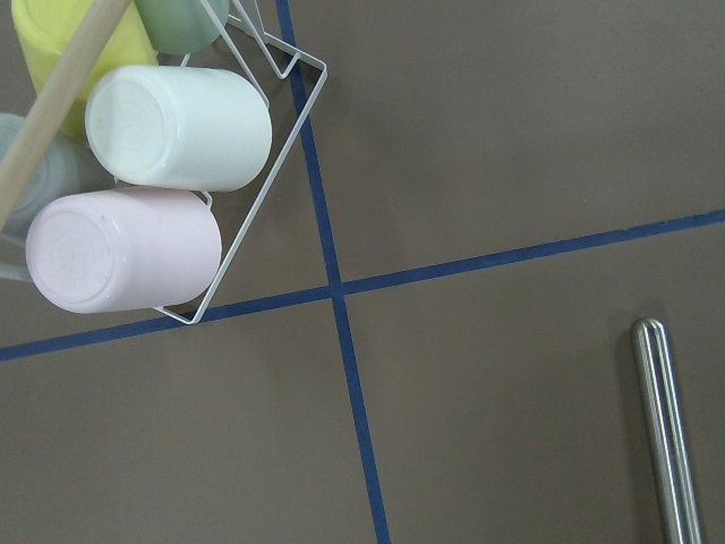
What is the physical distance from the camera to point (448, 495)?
40.1 centimetres

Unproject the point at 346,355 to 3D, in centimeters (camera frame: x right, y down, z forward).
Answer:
(-1.3, 6.2, 40.7)

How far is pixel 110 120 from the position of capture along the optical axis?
0.260m

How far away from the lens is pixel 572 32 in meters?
0.427

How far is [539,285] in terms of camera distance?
1.355 ft

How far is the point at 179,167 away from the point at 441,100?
0.235 metres

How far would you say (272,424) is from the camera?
0.403 m

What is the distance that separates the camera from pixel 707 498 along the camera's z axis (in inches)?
15.88

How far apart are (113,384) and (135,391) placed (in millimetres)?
17

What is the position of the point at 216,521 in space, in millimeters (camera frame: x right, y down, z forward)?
(-110, 186, 397)

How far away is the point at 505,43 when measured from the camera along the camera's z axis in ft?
1.395

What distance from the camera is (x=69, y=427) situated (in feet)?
1.312

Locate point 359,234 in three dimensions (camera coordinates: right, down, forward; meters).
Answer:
(-0.003, -0.032, 0.414)

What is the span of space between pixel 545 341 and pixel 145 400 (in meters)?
0.311

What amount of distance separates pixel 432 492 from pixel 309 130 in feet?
0.971

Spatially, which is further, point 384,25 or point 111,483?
point 384,25

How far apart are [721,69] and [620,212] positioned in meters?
0.147

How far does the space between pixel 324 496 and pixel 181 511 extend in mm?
108

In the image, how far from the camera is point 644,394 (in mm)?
397

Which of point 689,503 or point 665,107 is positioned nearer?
point 689,503
